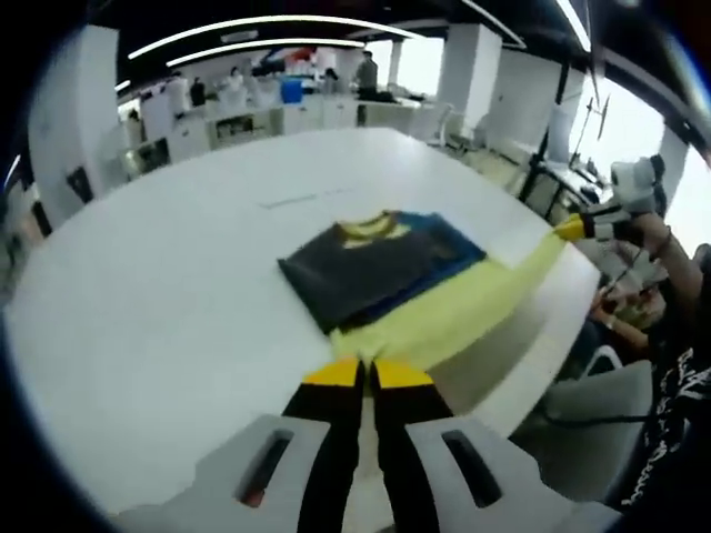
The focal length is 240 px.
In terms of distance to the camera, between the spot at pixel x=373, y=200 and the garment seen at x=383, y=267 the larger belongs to the spot at pixel x=373, y=200.
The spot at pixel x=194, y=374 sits 21.1cm from the camera.
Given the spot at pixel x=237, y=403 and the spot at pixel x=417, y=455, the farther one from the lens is the spot at pixel x=237, y=403.
